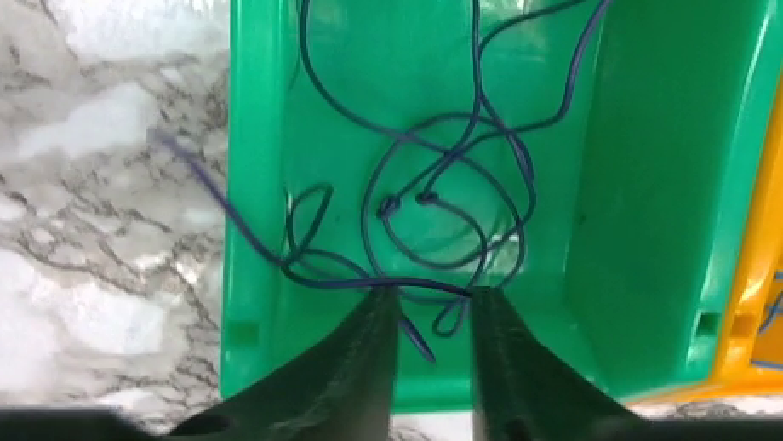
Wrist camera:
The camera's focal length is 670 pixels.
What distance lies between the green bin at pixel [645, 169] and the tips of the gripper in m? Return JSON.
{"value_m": 0.077}

